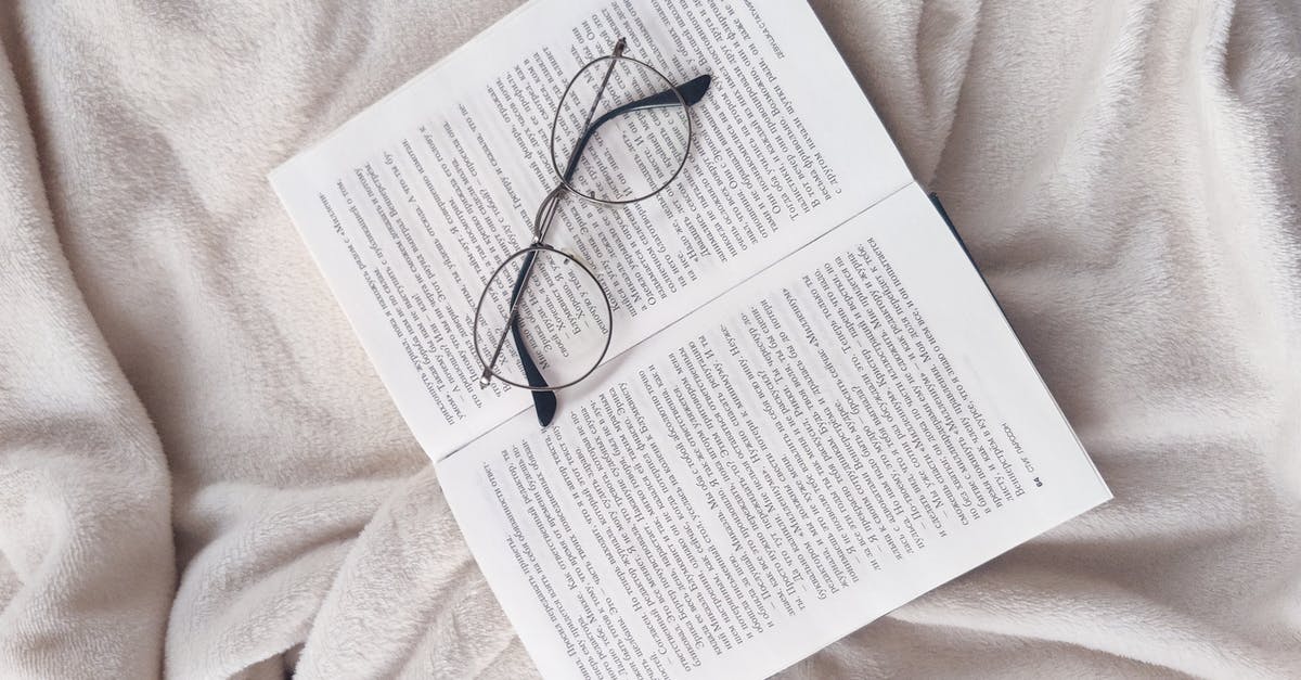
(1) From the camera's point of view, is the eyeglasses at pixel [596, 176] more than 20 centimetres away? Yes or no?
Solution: Yes
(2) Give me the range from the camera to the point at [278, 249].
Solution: Roughly 51.7 centimetres
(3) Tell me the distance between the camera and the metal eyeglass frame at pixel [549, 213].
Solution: Roughly 47.9 centimetres
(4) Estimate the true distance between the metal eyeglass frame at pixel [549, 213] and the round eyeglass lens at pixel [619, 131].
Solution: Roughly 3.9 centimetres
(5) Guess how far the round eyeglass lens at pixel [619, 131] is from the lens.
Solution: Roughly 48.0 centimetres
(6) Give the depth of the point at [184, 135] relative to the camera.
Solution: Roughly 51.6 centimetres
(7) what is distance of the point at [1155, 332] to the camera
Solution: Roughly 49.5 centimetres
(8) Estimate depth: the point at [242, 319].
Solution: Roughly 52.3 centimetres
